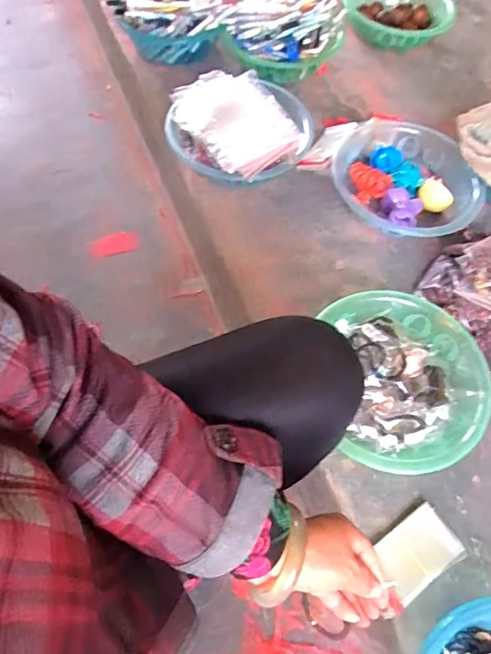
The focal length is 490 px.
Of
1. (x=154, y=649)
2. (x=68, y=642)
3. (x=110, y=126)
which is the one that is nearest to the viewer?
(x=68, y=642)

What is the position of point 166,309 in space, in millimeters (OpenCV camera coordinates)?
(-153, -33, 945)

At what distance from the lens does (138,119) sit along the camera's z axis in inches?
44.24

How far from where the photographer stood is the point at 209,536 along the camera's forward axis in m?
0.333

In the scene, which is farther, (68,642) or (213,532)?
(213,532)

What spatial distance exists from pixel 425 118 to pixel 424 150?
8.90 inches

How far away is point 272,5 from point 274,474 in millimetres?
863

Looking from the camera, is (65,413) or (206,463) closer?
(65,413)

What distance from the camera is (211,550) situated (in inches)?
13.25

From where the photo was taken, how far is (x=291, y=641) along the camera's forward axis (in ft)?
2.233

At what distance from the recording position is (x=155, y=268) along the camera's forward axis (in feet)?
3.145

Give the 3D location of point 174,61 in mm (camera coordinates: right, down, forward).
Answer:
(-139, -519, 952)

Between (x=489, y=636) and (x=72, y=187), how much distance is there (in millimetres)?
1050

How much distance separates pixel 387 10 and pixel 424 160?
441mm

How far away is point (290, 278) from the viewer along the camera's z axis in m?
0.739

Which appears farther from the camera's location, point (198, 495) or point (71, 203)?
point (71, 203)

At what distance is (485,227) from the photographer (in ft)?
2.684

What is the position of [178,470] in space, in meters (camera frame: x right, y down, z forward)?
(-0.046, 0.098, 0.333)

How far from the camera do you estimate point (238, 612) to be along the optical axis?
0.696 meters

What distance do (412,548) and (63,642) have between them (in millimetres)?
462

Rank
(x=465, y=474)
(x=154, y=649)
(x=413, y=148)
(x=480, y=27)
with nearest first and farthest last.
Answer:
1. (x=154, y=649)
2. (x=465, y=474)
3. (x=413, y=148)
4. (x=480, y=27)

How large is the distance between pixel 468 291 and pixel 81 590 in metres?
0.626

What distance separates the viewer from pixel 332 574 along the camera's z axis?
0.364 m
